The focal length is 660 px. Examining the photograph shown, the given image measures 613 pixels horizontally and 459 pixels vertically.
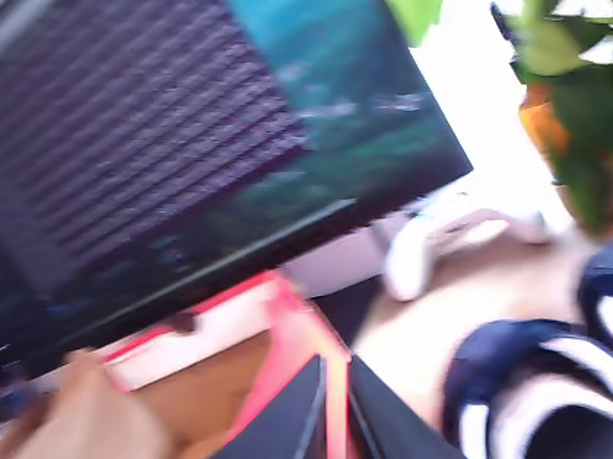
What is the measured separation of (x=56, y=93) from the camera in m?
0.557

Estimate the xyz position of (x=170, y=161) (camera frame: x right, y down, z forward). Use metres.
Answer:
(-0.111, -0.056, 0.546)

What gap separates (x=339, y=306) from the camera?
704 millimetres

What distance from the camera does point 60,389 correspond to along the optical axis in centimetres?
63.1

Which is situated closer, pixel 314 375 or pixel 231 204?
pixel 314 375

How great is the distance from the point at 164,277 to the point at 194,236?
0.061 metres

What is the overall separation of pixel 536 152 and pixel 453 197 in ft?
0.398

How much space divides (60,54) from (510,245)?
0.412 meters

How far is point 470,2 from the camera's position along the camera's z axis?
1.636 ft

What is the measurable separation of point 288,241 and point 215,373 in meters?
0.130

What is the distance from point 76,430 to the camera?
54.6 cm

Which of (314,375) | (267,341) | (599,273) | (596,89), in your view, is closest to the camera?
(314,375)

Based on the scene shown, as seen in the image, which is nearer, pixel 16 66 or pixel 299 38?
pixel 299 38

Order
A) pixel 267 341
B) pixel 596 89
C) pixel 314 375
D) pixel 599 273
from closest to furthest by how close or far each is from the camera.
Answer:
pixel 314 375
pixel 599 273
pixel 596 89
pixel 267 341

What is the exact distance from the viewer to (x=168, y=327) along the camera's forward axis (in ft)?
1.836

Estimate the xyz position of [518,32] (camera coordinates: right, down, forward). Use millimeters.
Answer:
(138, -128, 429)

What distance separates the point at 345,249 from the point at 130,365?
25.8 cm

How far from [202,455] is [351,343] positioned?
16.4cm

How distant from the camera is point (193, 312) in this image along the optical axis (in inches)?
21.42

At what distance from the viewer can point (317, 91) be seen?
476 millimetres

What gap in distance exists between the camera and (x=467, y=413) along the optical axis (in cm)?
28.4

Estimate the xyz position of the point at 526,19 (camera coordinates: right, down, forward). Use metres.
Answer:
(0.140, -0.135, 0.423)

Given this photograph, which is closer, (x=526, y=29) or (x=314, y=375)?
(x=314, y=375)
